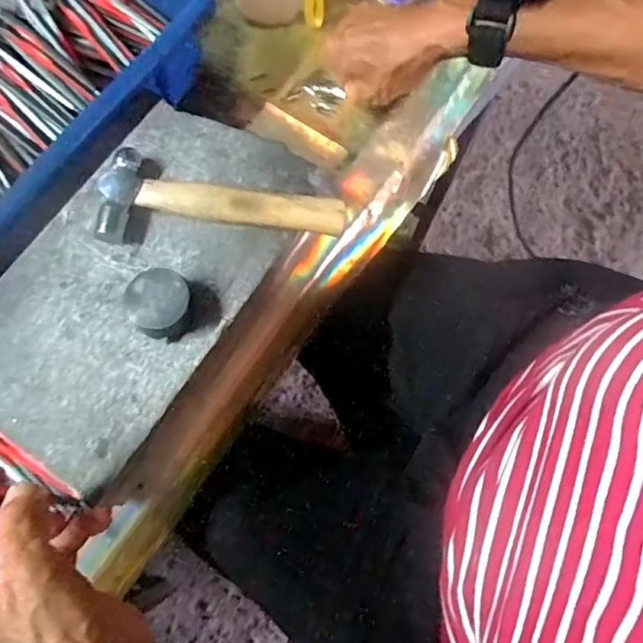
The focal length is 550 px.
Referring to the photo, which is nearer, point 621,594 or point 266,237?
point 621,594

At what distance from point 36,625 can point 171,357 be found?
0.157 meters

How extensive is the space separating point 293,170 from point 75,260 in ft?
0.486

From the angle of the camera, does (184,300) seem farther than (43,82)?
No

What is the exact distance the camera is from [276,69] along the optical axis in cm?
47.3

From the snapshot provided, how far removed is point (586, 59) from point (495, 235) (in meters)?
0.698

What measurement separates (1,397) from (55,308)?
0.191ft

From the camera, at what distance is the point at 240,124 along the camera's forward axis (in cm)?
44.3

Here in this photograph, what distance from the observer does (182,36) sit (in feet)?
1.263

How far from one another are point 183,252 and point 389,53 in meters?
0.193

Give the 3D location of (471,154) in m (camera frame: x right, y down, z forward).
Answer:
(0.289, -0.321, 1.062)

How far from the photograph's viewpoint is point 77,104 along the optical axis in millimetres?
379

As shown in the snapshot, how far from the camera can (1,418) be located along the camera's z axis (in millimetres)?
309

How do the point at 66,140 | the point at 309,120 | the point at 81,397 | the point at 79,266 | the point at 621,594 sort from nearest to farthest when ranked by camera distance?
the point at 621,594 → the point at 81,397 → the point at 79,266 → the point at 66,140 → the point at 309,120

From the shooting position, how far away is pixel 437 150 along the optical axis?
0.471 meters

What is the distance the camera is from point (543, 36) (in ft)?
1.074

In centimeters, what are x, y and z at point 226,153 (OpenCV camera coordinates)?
(-6.2, -11.0, 36.2)

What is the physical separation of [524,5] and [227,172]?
20.5 cm

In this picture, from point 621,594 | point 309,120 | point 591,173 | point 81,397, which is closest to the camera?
point 621,594

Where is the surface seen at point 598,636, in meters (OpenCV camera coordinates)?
(0.102, 0.116, 0.204)

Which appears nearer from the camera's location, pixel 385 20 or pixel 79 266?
pixel 79 266

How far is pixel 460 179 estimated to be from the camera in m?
1.047

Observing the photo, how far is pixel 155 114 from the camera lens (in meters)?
0.370
